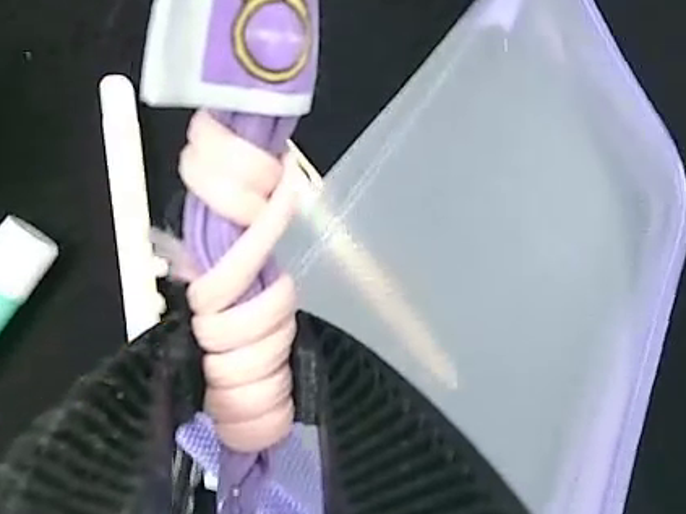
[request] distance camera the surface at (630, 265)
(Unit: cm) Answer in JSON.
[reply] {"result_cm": 29.5}
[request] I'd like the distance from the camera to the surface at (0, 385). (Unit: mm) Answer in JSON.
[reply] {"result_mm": 256}
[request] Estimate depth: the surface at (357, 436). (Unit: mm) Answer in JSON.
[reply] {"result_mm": 104}
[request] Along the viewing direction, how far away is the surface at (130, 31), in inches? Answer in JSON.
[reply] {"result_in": 10.0}
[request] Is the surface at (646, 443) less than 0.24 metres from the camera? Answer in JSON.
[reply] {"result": false}
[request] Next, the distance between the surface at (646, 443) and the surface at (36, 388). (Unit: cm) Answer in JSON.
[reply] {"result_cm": 23.7}
